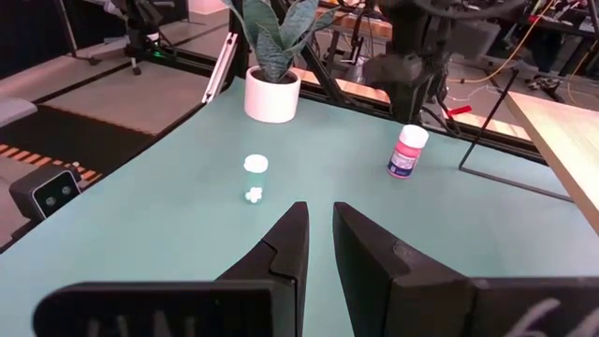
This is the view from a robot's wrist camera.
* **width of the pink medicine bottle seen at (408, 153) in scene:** 4 centimeters
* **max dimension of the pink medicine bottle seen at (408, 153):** 8 centimeters
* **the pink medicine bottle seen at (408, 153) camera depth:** 45 centimeters
